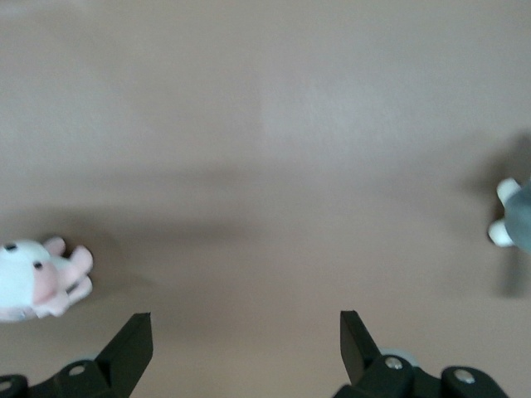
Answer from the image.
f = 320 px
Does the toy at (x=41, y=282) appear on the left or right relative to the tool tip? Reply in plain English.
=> In the photo, the toy at (x=41, y=282) is found to the left of the gripper.
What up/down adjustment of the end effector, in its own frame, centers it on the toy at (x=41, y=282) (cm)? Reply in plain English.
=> In gripper coordinates, the vertical correction needed to align with the toy at (x=41, y=282) is 9.4 centimeters down.
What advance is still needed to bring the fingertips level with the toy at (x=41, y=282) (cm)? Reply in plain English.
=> Along where the gripper points, the separation between its tips and the toy at (x=41, y=282) is 29.4 centimeters.
